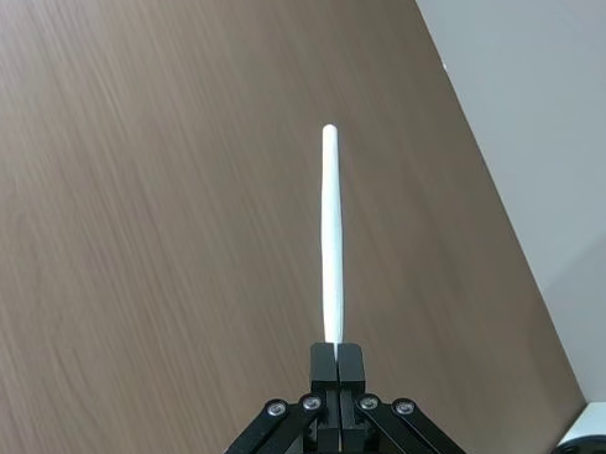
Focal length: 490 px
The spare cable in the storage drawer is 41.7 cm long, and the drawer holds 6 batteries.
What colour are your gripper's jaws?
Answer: Black
Judge whether the surface at <391, 231> lies more than 31 centimetres away from the camera. Write 1 for yes and 0 for no.
Answer: 1
between the surface at <440, 149> and the surface at <324, 417> which is further from camera
Answer: The surface at <440, 149>
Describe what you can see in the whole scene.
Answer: A slender, pale stick with a rounded tip extends upward from a pair of jaws at the bottom of the view. Behind it is a wood-grained surface, with a plain grey area beyond its slanting edge on the right. Part of another object shows in the bottom right corner.
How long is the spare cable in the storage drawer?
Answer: The spare cable is 41.7 cm long.
What is the distance between the camera and the point located at <108, 199> (centimeters)? Don't use digits.
Answer: Thirty-nine centimetres
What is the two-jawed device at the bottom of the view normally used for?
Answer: It is normally used for grasping and holding objects.
